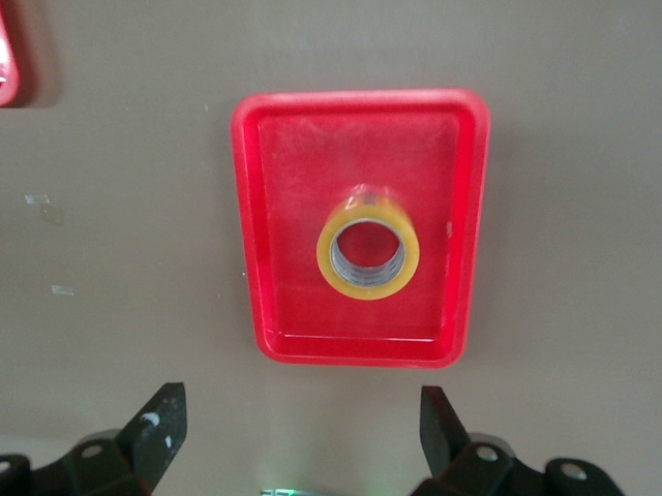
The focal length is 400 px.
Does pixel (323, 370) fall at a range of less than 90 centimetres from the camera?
yep
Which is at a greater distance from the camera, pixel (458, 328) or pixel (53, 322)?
pixel (53, 322)
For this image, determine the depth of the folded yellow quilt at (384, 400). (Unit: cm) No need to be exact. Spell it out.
not found
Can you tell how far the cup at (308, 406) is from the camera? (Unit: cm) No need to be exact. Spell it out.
no cup in view
